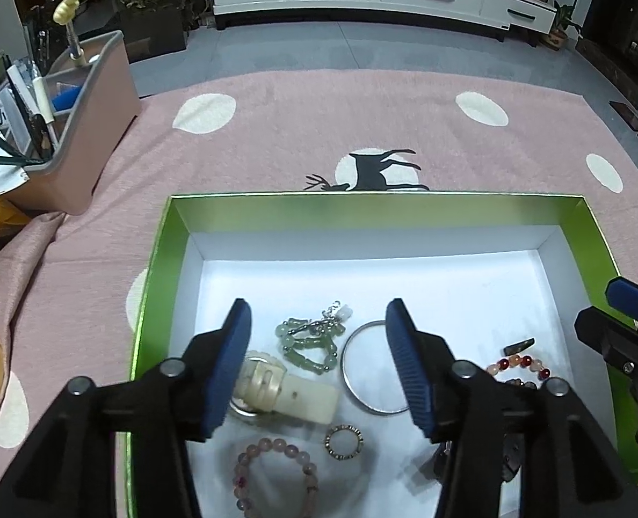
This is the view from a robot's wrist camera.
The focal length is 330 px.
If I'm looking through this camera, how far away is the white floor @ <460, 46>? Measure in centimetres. 134.7 cm
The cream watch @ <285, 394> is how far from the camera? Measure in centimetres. 13.6 cm
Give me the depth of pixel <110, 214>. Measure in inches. 9.6 in
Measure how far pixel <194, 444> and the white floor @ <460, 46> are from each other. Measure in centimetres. 187.5 cm
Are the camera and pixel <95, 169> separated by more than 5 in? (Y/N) Y
